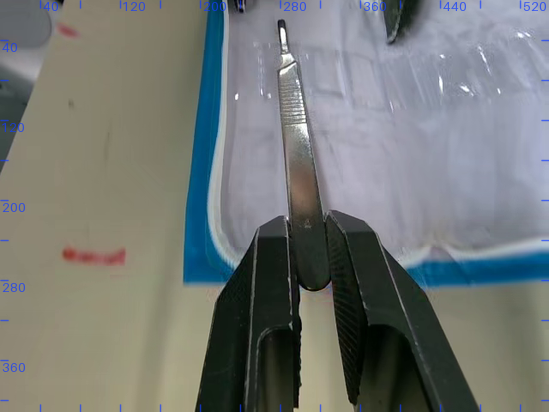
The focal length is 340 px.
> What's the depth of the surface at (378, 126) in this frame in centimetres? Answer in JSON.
{"estimate_cm": 15.5}
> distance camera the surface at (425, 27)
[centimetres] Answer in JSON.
{"estimate_cm": 17.0}
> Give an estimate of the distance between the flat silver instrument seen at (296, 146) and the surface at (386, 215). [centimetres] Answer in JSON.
{"estimate_cm": 4.9}
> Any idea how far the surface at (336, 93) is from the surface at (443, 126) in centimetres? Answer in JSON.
{"estimate_cm": 5.2}
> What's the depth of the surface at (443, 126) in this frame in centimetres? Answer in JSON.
{"estimate_cm": 15.7}
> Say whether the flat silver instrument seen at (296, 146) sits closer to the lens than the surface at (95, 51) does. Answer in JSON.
{"estimate": true}
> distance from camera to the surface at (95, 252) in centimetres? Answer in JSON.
{"estimate_cm": 13.1}
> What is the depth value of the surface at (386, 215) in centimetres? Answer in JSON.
{"estimate_cm": 13.9}
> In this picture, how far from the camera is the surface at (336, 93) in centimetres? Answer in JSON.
{"estimate_cm": 15.9}
